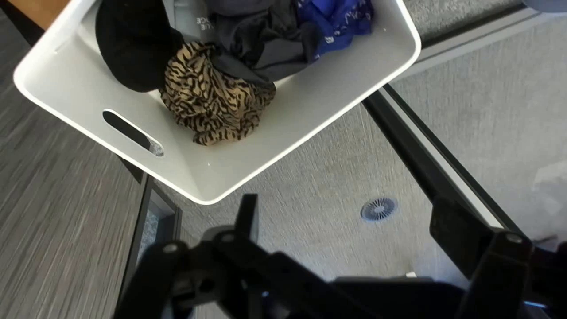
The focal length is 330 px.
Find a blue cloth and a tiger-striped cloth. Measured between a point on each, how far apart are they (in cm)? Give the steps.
Blue cloth: pixel (337, 22), depth ~ 45.1 cm
Tiger-striped cloth: pixel (212, 100), depth ~ 47.5 cm
Offset across the image ~ 20.6 cm
Depth offset = 47.5 - 45.1 = 2.4 cm
Total distance = sqrt(offset across the image**2 + depth offset**2) = sqrt(20.6**2 + 2.4**2) = 20.7 cm
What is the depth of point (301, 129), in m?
0.471
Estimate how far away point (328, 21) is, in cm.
45.0
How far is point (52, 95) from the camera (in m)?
0.376
